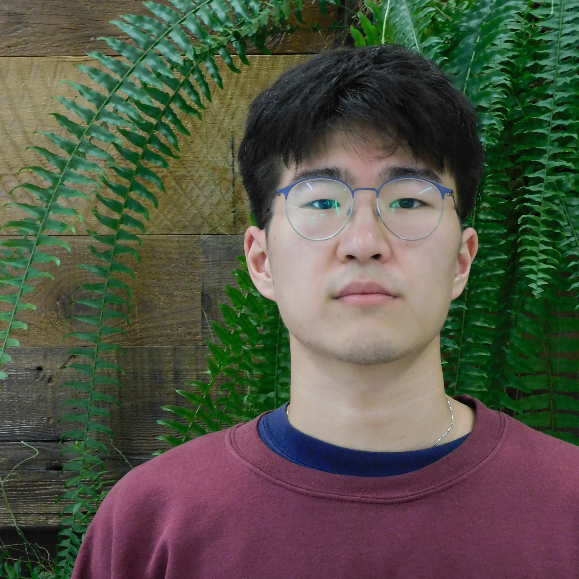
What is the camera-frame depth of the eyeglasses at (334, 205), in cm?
150.0
